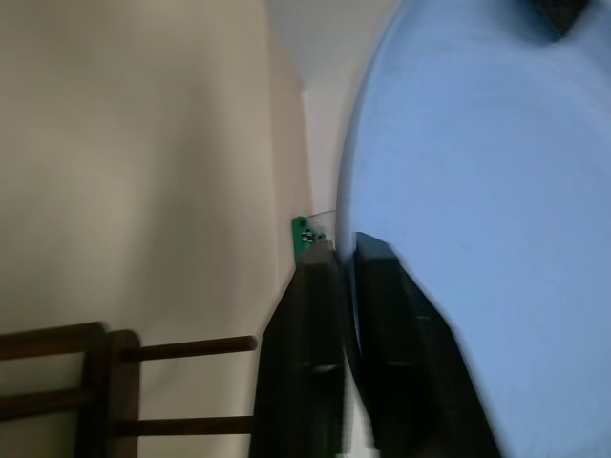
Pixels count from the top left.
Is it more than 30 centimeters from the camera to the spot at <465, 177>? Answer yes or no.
no
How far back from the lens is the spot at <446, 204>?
That's 12 centimeters.
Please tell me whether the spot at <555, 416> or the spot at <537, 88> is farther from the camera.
It's the spot at <537, 88>.
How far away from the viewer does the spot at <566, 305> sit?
Somewhere near 14 centimeters.
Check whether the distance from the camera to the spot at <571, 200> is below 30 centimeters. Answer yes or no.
yes
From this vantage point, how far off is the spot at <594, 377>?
Estimated at 14 centimeters.
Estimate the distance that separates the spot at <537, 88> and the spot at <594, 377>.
I get 11 centimeters.
